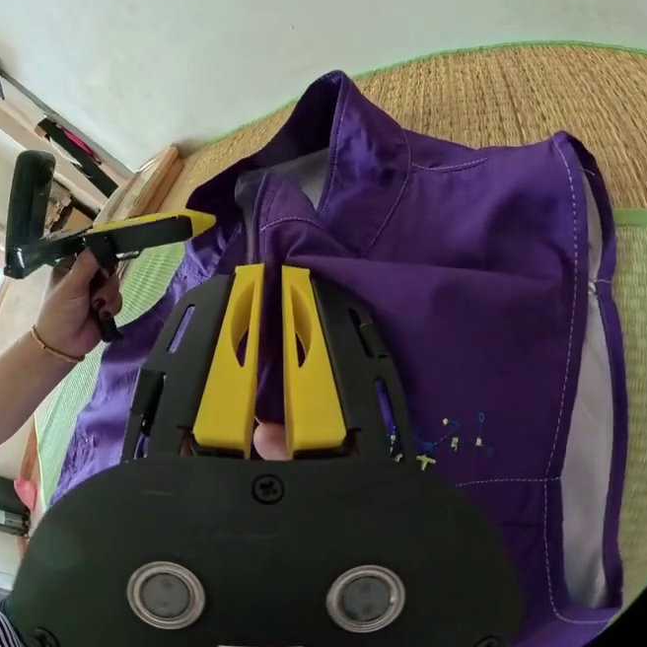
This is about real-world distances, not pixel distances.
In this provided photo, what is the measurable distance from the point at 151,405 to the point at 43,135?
137.7cm

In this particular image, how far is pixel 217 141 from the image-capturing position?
0.522 meters

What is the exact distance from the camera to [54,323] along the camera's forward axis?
0.531 feet

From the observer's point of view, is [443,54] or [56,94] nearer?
[443,54]

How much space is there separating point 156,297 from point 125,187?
692mm

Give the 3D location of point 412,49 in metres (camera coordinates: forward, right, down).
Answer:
(0.247, 0.144, -0.351)

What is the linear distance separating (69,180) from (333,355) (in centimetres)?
220.8

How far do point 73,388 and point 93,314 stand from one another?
1.530 feet

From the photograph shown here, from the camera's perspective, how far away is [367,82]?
0.292m

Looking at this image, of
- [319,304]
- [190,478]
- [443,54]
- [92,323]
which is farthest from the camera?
[443,54]

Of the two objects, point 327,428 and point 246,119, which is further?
point 246,119

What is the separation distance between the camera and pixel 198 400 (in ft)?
0.216

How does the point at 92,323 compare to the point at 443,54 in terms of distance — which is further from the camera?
the point at 443,54

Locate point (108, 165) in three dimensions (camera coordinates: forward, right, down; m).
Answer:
(0.769, -0.861, -0.624)

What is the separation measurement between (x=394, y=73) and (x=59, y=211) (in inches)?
90.42

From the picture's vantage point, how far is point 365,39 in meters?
0.250

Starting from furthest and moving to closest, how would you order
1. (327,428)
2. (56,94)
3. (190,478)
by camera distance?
(56,94) > (327,428) > (190,478)

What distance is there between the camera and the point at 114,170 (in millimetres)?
795

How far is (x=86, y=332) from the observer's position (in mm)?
188

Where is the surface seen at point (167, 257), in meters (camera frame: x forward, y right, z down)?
(0.409, -0.264, -0.106)

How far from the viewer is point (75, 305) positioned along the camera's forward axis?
0.546 feet

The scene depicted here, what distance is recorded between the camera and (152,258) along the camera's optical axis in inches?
17.63
